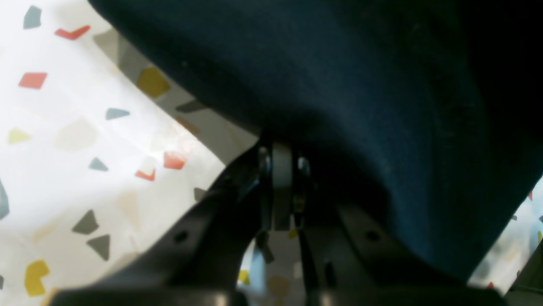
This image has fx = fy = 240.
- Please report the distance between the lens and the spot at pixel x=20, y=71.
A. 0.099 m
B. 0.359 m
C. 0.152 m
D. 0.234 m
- A
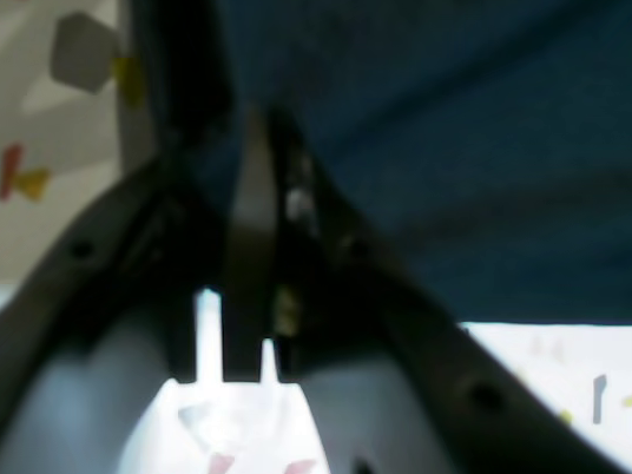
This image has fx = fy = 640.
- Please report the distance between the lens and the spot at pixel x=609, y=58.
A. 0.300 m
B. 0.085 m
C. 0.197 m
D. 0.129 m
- C
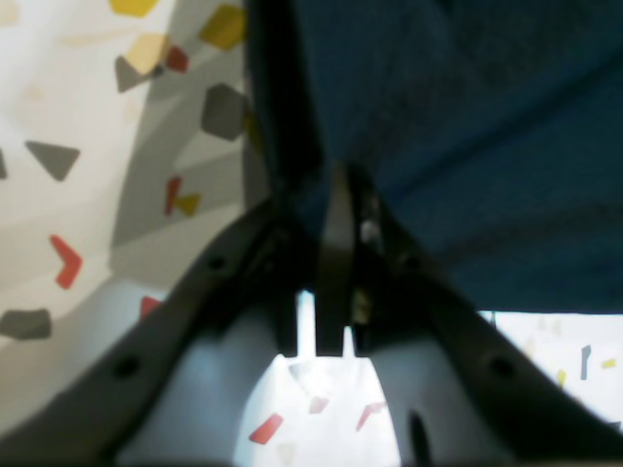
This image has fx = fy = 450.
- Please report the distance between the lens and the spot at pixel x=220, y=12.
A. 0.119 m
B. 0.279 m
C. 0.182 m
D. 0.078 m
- A
